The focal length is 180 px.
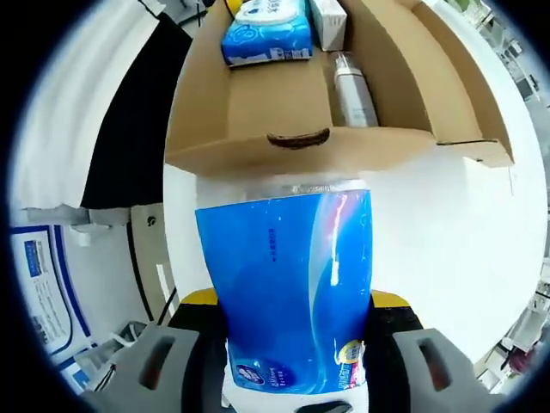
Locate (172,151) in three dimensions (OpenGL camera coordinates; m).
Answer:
(-0.066, 0.034, -0.084)

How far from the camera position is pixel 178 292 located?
0.18m

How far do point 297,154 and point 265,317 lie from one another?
0.291 feet

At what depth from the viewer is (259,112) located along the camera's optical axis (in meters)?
0.17

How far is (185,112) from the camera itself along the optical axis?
95 millimetres

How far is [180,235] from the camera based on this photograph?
18.1 centimetres

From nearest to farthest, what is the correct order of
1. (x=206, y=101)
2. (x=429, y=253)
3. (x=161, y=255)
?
(x=206, y=101) < (x=429, y=253) < (x=161, y=255)

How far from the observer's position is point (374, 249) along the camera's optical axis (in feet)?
0.52

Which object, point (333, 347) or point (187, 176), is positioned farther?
point (187, 176)

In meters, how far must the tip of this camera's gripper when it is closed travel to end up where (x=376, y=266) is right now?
0.08

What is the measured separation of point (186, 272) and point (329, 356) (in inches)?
7.08

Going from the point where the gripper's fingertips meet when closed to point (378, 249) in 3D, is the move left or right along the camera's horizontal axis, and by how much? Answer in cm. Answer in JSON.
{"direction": "right", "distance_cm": 7.7}

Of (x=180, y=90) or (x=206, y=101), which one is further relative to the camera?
(x=206, y=101)

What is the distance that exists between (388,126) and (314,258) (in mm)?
116

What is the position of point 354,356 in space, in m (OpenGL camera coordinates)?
(0.036, -0.080, -0.070)

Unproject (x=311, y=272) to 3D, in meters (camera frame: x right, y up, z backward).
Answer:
(0.010, -0.026, -0.073)

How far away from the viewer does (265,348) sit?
0.238 ft

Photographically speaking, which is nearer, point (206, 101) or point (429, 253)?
point (206, 101)

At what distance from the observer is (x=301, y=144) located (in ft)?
0.28

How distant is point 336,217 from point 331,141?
0.04 m

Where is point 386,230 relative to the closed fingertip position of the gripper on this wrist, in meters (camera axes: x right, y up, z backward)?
(0.085, 0.036, -0.031)

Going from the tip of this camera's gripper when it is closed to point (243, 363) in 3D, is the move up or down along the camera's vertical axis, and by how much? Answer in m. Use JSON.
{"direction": "down", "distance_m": 0.030}

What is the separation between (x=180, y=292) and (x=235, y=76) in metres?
0.28

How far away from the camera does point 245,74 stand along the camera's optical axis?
0.557 feet

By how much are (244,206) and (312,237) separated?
3.2 centimetres

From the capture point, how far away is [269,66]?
16.7cm

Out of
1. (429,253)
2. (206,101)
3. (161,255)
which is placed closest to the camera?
(206,101)
